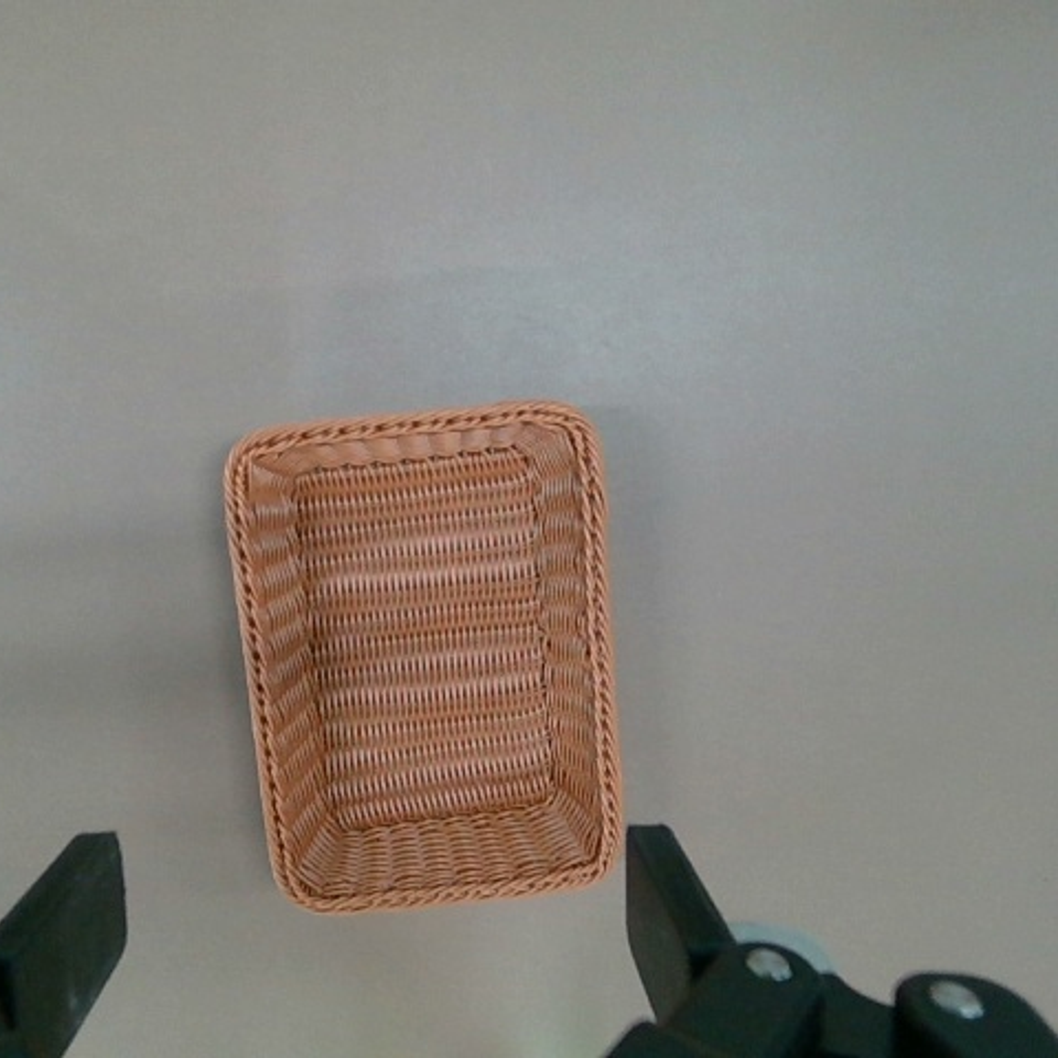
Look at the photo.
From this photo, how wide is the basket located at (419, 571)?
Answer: It measures about 0.244m.
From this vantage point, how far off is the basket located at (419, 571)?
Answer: Roughly 0.622m from the viewpoint.
